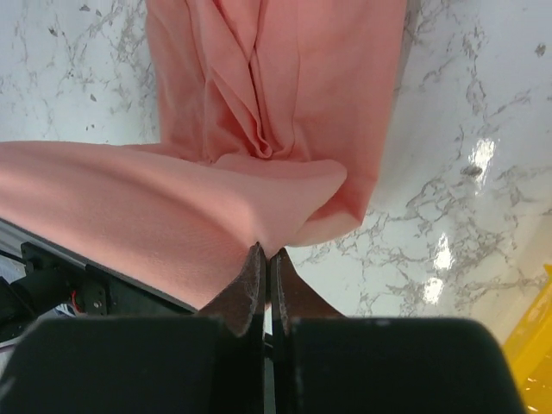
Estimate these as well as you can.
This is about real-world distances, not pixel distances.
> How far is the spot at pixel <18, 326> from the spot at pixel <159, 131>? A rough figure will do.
338 mm
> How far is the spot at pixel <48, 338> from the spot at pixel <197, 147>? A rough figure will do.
303 mm
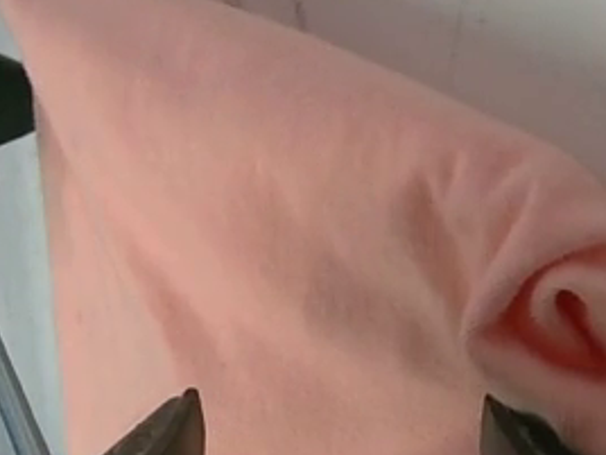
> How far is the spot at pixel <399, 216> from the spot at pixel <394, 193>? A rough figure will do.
4 mm
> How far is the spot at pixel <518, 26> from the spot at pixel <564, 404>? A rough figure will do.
65 mm
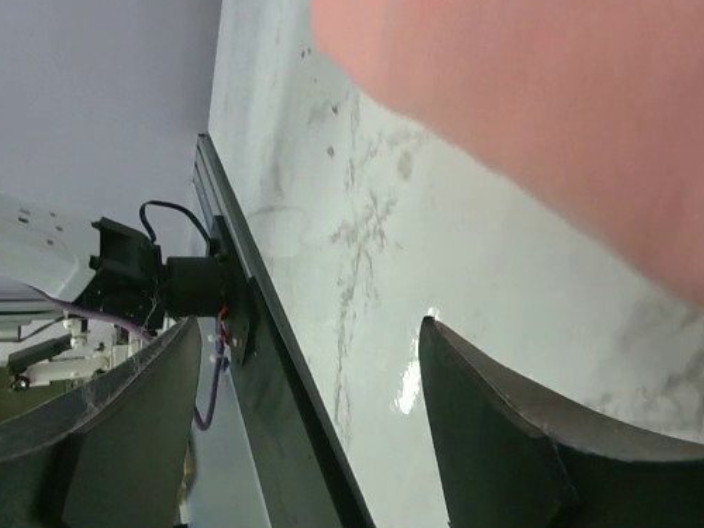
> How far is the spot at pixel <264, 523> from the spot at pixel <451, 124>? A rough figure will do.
368 mm
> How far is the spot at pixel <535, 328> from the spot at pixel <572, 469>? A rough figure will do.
125 mm
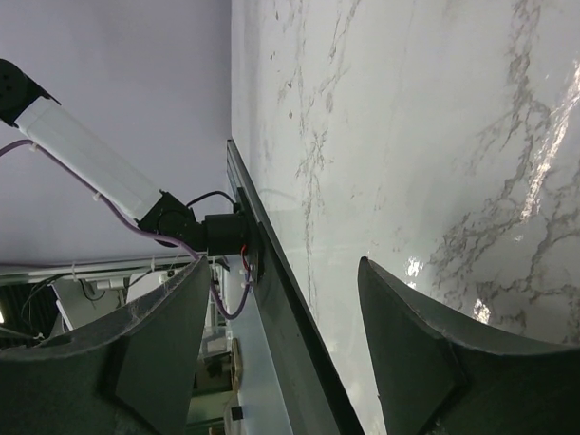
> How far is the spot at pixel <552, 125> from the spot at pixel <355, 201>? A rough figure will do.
122 mm
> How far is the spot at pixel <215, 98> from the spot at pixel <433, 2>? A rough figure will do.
676 mm
